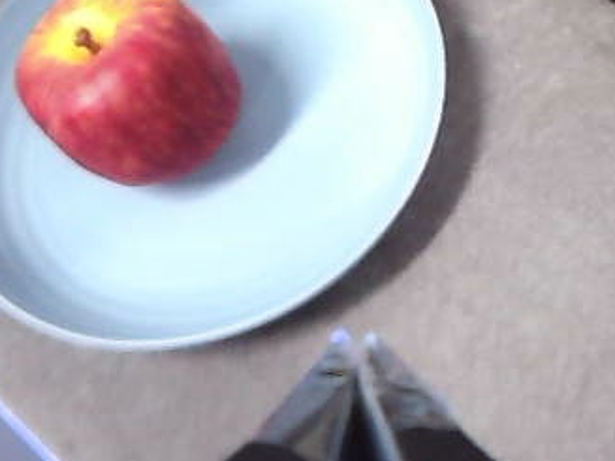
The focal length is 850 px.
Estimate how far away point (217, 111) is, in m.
0.307
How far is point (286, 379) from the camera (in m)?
0.290
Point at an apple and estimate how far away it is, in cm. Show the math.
Position in the image: (126, 79)
Endpoints: (53, 5), (207, 159)
Size in pixels = √((207 - 53)² + (159 - 5)²) = 218 px
Physical size ≈ 7.5 cm
Depth = focal length × physical size / size in pixels = 850 × 7.5 / 218 = 29.2 cm
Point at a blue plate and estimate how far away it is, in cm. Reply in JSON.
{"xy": [324, 15], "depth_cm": 34.9}
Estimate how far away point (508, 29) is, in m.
0.336
